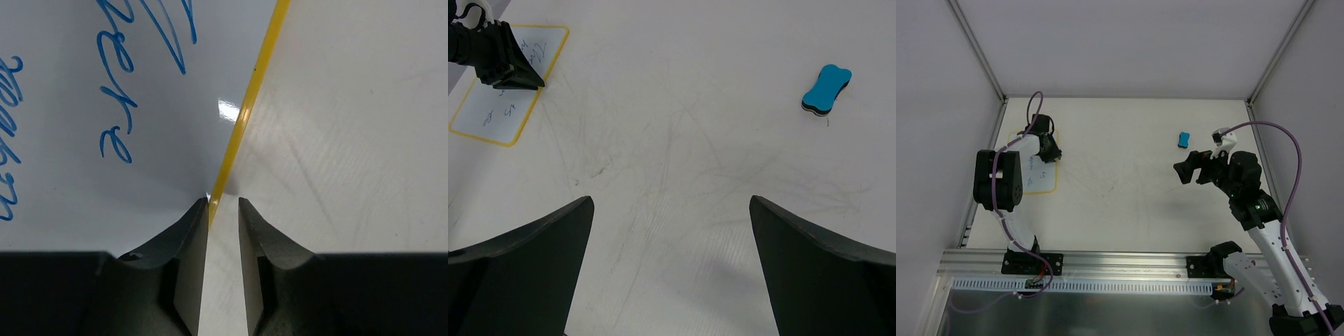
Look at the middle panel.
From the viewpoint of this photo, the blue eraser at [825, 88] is 0.38 m away.
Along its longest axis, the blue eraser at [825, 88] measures 0.07 m.
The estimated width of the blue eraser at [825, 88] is 0.04 m.
